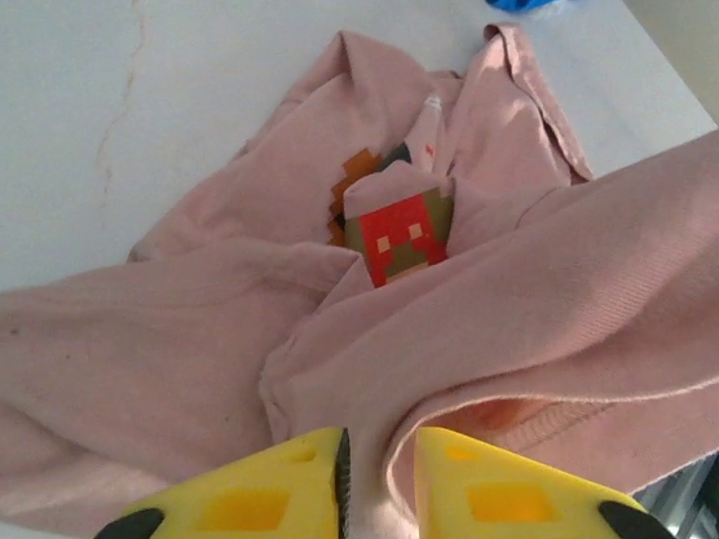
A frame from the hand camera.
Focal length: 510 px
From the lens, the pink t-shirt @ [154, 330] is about 22 centimetres away.
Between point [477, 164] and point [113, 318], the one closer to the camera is point [113, 318].
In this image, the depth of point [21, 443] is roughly 20 centimetres.
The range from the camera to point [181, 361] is 21 centimetres.
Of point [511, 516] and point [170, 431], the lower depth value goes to point [511, 516].
